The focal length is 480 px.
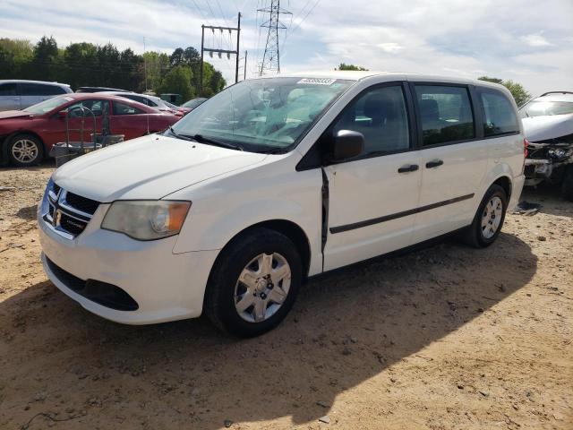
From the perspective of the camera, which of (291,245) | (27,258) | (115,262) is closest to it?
(115,262)

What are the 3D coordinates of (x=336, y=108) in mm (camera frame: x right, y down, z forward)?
(356, -760, 3428)

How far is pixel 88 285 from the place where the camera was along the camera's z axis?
2.85m

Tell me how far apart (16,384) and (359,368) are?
6.53 feet

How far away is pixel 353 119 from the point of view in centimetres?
354

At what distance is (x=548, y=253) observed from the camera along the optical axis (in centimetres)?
543

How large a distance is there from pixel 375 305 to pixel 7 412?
2.60 meters

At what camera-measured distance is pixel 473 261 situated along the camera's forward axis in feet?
16.5

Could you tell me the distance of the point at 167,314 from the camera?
279 centimetres

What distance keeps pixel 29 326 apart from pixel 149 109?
793 centimetres

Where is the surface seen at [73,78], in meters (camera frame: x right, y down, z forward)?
(-32.81, -21.07, 73.81)

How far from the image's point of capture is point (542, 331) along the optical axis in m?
3.66

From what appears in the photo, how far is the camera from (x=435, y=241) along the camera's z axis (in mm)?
4539

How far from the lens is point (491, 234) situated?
539 centimetres

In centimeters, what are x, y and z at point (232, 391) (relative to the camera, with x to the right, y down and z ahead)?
(-31, 100, 271)

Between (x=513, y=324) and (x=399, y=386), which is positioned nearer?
(x=399, y=386)

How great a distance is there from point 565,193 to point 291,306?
6632 mm

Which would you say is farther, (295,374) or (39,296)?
(39,296)

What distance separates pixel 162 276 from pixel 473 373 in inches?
79.6

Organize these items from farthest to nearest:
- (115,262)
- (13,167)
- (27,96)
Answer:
(27,96)
(13,167)
(115,262)

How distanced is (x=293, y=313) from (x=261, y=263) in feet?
2.45

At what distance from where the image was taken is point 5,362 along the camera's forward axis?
2.84 metres
